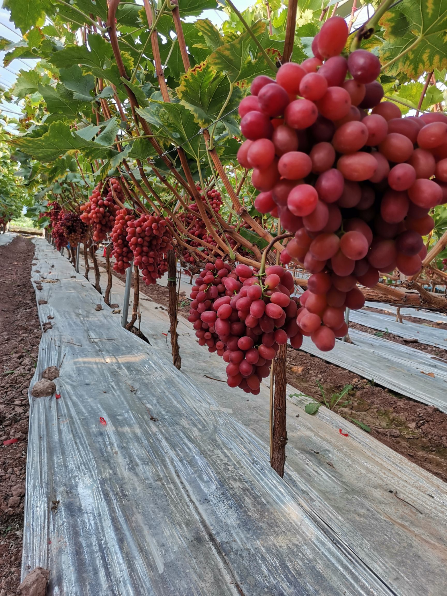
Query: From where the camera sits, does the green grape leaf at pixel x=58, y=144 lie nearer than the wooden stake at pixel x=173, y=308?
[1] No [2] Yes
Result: 2
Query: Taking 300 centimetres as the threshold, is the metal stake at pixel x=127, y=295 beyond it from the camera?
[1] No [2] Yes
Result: 1
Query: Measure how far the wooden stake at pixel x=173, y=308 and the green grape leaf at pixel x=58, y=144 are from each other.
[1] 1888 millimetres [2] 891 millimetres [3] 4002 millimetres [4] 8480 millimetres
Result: 2
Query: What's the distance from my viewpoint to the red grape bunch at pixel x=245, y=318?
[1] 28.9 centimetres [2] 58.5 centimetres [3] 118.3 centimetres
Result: 2
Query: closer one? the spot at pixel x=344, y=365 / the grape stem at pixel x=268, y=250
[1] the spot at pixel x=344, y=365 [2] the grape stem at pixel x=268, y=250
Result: 2
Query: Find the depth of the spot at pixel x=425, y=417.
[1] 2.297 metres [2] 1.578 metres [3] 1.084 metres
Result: 2
